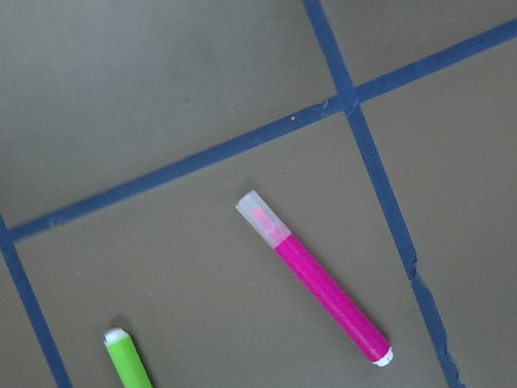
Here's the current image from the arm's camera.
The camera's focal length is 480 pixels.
The real width of the pink pen at pixel 368,339 is roughly 0.6 inches.
The span of the pink pen at pixel 368,339 along its longest direction is 5.2 inches.
In this image, the depth of the pink pen at pixel 368,339 is roughly 11.3 inches.
